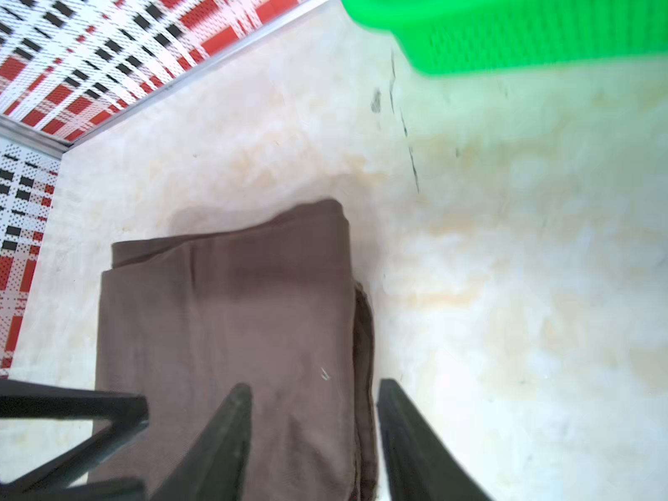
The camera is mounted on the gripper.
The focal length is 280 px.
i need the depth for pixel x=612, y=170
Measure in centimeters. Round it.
Depth: 20 cm.
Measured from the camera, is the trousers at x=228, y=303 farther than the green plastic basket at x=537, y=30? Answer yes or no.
yes
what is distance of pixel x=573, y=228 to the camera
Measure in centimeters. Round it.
Somewhere near 20 cm.
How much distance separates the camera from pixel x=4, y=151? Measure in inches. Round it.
Roughly 22 in from the viewpoint.
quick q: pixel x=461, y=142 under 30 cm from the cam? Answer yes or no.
yes
